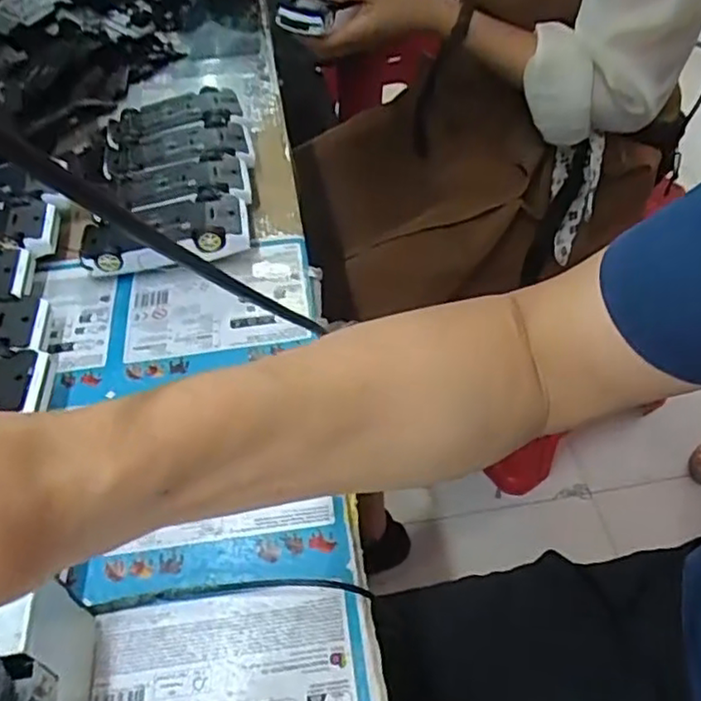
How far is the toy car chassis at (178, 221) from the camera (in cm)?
52.5
